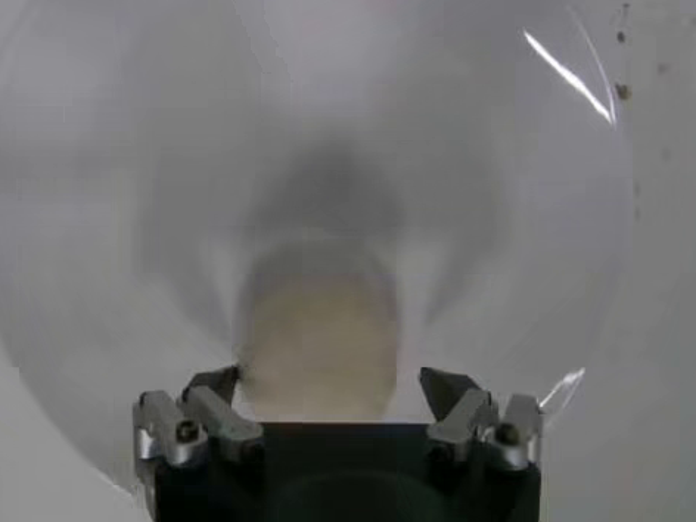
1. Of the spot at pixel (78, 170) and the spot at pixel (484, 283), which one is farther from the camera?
The spot at pixel (484, 283)
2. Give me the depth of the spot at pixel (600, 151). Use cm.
26.1 centimeters
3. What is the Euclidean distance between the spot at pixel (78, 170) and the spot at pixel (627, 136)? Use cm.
29.4 centimeters
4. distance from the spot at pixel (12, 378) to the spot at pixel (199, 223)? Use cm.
11.9 centimeters
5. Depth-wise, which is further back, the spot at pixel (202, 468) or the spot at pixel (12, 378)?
The spot at pixel (12, 378)
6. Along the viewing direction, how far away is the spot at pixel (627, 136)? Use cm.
28.7 centimeters
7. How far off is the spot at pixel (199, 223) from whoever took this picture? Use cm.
23.5 centimeters
